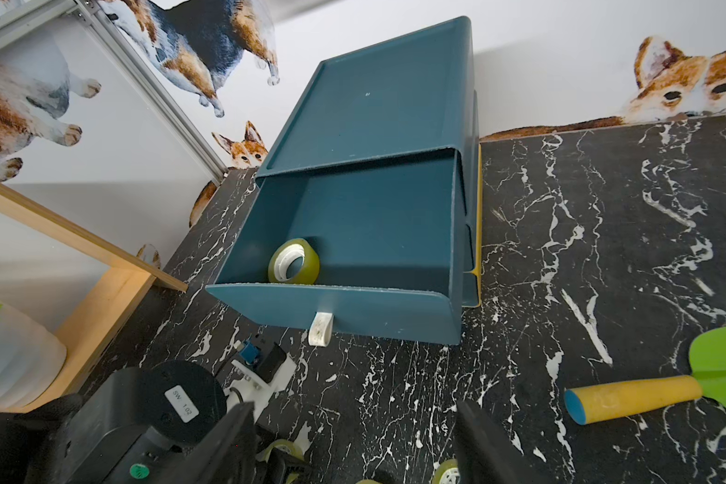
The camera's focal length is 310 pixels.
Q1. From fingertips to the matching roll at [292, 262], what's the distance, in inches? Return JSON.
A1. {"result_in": 8.8}

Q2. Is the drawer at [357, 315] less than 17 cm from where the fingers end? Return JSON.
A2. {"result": true}

